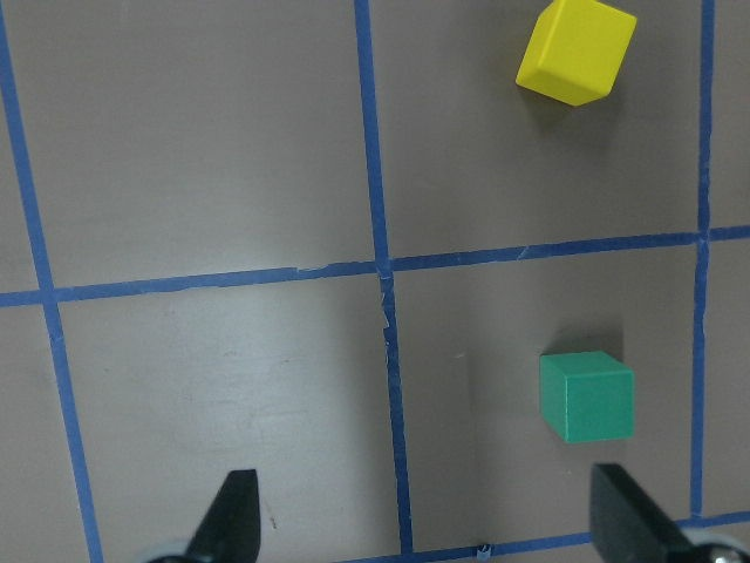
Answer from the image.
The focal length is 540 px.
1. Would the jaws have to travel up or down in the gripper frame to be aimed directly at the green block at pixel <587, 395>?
Down
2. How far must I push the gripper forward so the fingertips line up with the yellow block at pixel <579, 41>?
0.193 m
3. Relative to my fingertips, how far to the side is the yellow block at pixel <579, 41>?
Right: 0.109 m
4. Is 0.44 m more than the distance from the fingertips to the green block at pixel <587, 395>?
Yes
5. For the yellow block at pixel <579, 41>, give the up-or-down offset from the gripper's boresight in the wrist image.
Up: 0.184 m
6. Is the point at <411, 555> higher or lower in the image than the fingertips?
Lower
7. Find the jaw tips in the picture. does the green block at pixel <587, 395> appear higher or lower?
Higher
